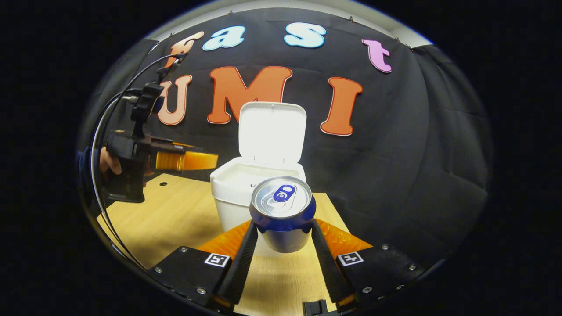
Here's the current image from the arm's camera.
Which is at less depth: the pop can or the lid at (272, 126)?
pop can

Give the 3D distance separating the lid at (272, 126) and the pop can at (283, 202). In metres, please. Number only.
0.287

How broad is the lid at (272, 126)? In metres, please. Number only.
0.179

